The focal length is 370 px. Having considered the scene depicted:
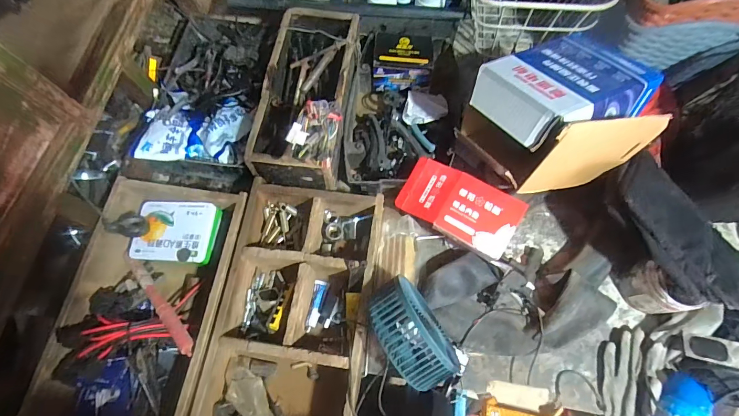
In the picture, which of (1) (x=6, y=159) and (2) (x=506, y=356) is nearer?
(1) (x=6, y=159)

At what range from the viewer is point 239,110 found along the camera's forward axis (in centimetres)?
76.8

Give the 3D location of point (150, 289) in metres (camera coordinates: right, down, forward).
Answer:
(-0.384, 0.142, 0.656)

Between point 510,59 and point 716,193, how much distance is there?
0.480 m

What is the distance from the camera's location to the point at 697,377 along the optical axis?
2.011 ft

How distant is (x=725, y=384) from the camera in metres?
0.595

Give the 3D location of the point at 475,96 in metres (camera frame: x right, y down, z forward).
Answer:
(0.175, -0.183, 0.617)

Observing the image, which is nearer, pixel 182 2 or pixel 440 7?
pixel 440 7

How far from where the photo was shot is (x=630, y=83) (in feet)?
1.888

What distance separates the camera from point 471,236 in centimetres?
63.0

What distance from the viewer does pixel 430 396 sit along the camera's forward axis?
0.583 m

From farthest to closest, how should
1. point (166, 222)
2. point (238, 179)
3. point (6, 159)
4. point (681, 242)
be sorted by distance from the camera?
point (238, 179), point (166, 222), point (681, 242), point (6, 159)

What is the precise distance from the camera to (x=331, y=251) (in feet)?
2.323

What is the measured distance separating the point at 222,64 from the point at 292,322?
557mm

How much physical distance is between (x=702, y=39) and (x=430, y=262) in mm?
620

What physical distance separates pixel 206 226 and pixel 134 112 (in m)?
0.364

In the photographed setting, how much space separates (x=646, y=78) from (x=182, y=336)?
83.4cm

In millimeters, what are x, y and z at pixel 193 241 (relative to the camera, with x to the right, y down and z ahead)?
(-316, 60, 672)

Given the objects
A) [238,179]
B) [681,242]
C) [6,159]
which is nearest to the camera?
[6,159]

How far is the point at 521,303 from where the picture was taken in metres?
0.688

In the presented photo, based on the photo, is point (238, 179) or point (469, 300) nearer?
point (469, 300)

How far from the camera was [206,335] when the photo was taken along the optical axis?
58.5 cm

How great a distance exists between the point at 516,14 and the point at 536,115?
0.592 meters
